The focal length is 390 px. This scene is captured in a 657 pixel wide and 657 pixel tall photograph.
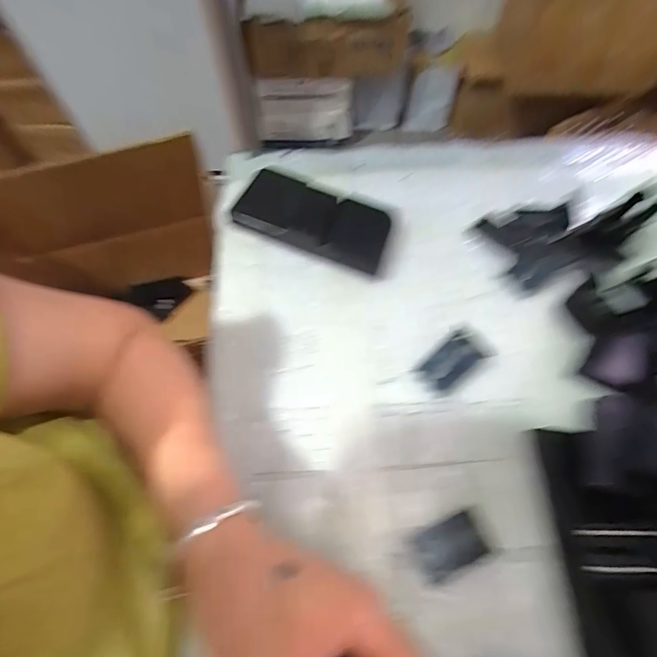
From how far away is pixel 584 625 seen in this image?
255mm

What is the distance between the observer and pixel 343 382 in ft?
1.116

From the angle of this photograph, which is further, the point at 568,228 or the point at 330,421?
the point at 568,228

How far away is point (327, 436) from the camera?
0.319m

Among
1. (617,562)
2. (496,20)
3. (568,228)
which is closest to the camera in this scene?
(617,562)

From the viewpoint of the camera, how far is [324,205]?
0.393m

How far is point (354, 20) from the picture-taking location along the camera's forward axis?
1.047m

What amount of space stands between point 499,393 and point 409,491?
114 mm

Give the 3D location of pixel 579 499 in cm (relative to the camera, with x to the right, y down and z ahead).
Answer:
(18.0, 12.3, 27.7)

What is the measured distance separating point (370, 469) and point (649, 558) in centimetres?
18.9

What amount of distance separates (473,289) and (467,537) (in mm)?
216

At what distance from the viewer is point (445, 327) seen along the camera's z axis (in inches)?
14.29

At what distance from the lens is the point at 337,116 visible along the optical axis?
1446mm

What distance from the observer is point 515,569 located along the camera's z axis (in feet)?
0.910

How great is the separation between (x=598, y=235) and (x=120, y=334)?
0.434 metres

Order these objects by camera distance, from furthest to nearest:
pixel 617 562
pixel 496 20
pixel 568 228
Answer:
pixel 496 20
pixel 568 228
pixel 617 562

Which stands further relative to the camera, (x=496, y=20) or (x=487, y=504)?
(x=496, y=20)

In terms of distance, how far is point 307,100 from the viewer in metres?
1.335

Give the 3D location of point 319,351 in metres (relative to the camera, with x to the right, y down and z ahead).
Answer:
(-0.008, 0.021, 0.349)

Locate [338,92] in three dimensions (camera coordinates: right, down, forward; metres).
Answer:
(0.035, -0.813, 1.333)

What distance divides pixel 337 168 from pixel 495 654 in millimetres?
451

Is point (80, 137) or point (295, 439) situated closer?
point (295, 439)

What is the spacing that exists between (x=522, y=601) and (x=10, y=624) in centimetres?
29.4
